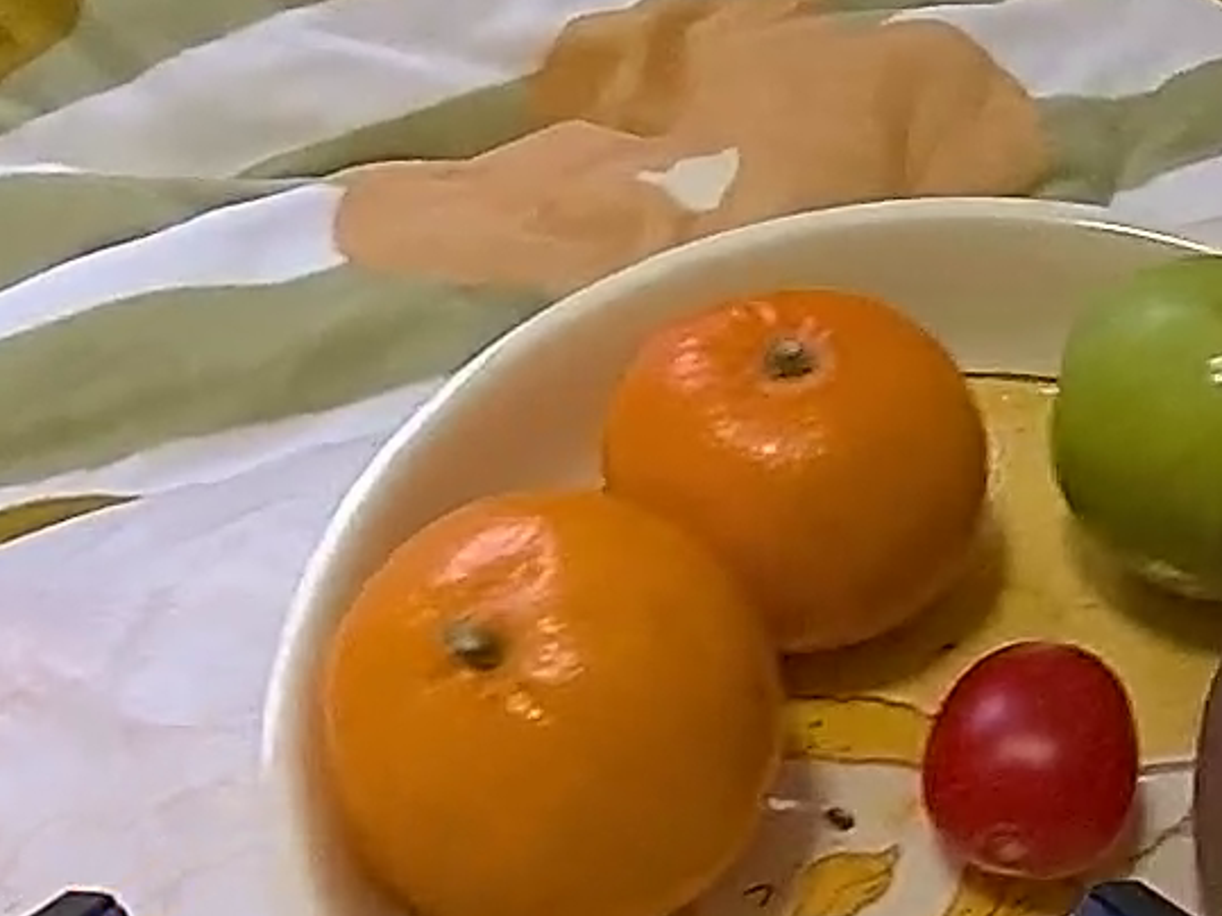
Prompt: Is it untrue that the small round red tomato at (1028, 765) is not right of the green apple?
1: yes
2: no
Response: 2: no

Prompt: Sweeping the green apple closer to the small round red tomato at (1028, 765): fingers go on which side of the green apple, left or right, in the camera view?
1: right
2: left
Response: 1: right

